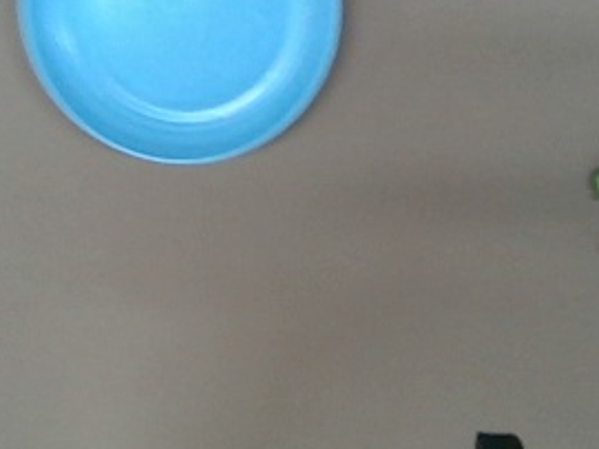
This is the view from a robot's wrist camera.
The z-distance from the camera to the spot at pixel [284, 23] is 55.0 centimetres.
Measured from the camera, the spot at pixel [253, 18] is 55.0 centimetres away.
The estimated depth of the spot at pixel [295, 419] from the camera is 65.7 centimetres.
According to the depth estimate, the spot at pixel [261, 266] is 61.4 centimetres from the camera.
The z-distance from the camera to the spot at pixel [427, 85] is 57.2 centimetres.
